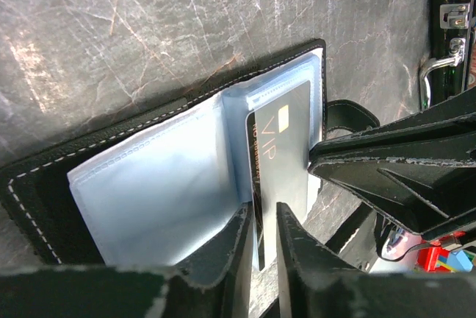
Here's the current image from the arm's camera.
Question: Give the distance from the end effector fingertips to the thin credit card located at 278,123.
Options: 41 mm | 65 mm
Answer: 41 mm

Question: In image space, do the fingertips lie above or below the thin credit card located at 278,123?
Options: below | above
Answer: below

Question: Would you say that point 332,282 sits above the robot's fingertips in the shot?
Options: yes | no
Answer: no

